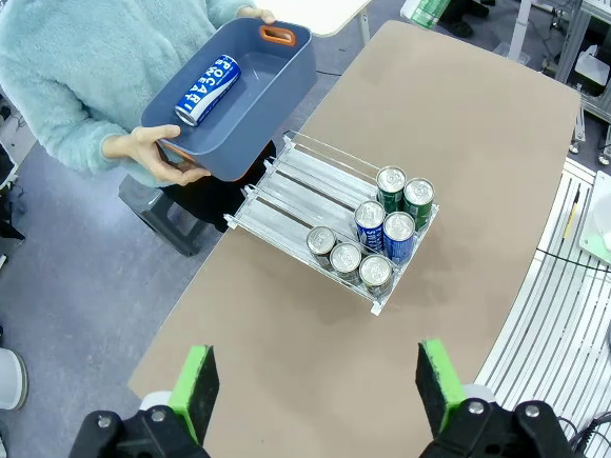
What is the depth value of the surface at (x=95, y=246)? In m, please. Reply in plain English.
The surface at (x=95, y=246) has a depth from the camera of 2.01 m.
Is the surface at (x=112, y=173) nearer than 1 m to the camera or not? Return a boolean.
false
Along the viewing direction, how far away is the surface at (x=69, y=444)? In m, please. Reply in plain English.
From where the picture was taken, the surface at (x=69, y=444) is about 1.56 m away.
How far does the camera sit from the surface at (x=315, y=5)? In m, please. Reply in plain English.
The camera sees the surface at (x=315, y=5) at a depth of 1.09 m.
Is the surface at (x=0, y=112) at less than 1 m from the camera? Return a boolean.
false
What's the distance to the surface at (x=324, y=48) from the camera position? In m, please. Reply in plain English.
The camera is separated from the surface at (x=324, y=48) by 2.23 m.
